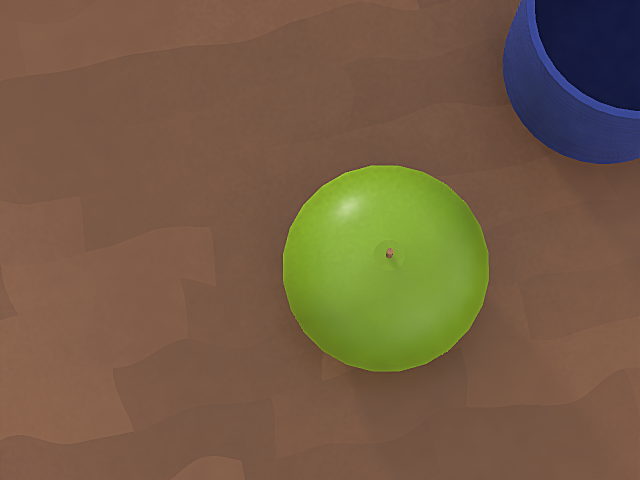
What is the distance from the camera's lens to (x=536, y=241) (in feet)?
2.479

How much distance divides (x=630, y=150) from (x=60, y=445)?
263 millimetres

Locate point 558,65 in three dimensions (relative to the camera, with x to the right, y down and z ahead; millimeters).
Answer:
(101, -74, 763)

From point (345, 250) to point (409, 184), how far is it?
0.124 ft

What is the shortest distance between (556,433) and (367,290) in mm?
120

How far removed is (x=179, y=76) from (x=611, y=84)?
18.3 cm

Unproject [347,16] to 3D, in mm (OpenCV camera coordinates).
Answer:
(12, -95, 770)

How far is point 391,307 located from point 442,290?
0.021 metres

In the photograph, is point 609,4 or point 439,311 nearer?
point 439,311

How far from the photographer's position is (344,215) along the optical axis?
2.252 ft

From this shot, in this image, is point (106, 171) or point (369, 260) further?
point (106, 171)

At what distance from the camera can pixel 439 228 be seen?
68.5cm

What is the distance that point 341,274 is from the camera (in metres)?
0.681

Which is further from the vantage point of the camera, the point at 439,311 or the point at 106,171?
the point at 106,171

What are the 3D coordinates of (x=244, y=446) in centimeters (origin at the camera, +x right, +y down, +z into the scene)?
(-3.1, 8.5, 74.3)

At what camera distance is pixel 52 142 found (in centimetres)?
76.2

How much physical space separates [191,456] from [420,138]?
0.164 metres

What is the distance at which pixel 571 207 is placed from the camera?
75.8 centimetres

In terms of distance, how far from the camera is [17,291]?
2.468 ft

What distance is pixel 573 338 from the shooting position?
0.750m

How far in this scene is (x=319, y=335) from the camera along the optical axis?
27.49 inches
